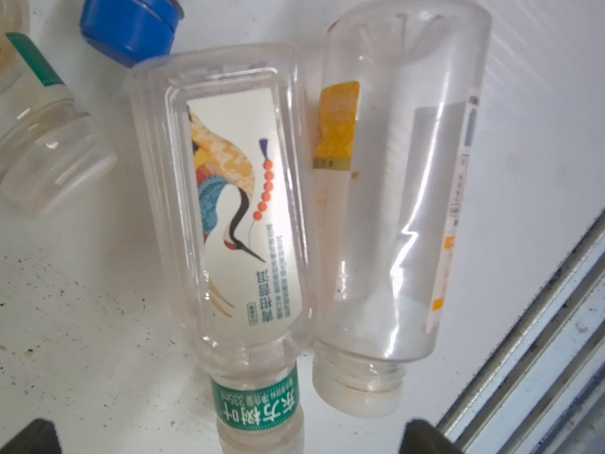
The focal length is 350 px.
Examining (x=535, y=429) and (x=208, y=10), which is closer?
(x=208, y=10)

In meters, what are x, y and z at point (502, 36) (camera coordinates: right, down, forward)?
(0.092, -0.085, 0.195)

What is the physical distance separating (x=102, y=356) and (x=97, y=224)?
0.063m

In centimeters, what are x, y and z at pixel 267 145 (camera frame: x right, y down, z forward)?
(-1.2, -2.3, 10.8)

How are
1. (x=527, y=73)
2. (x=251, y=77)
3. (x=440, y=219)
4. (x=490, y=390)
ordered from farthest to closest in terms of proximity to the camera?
(x=490, y=390), (x=527, y=73), (x=440, y=219), (x=251, y=77)

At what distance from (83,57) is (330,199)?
4.65 inches

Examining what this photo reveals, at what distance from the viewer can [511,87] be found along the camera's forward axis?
0.202 m

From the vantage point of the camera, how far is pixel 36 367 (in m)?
0.149

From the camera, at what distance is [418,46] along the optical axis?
0.425ft

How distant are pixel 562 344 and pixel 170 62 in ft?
0.843

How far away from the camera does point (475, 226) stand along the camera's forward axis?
210mm

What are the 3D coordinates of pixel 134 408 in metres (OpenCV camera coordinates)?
(-0.088, 0.089, 0.167)

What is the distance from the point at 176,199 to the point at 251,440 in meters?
0.101

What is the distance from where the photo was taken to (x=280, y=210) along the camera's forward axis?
0.373 ft

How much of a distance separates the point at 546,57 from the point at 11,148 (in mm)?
242

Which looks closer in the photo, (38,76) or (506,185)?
(38,76)

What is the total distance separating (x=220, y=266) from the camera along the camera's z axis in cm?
11.1

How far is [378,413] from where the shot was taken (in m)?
0.154

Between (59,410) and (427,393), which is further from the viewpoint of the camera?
(427,393)

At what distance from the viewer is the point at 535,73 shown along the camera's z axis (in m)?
0.204

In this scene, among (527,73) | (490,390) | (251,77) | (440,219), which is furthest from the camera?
(490,390)

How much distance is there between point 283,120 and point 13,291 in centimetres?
14.5

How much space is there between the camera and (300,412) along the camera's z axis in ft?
0.517
